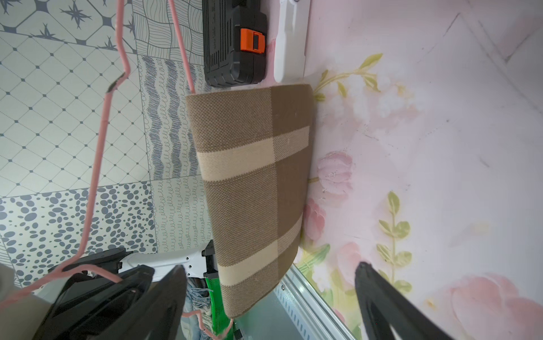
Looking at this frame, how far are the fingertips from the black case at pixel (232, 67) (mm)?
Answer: 405
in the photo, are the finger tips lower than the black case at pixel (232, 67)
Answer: yes
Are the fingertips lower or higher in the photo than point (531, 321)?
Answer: higher
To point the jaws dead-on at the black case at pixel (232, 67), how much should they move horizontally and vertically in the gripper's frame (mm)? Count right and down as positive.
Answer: (-81, -83)
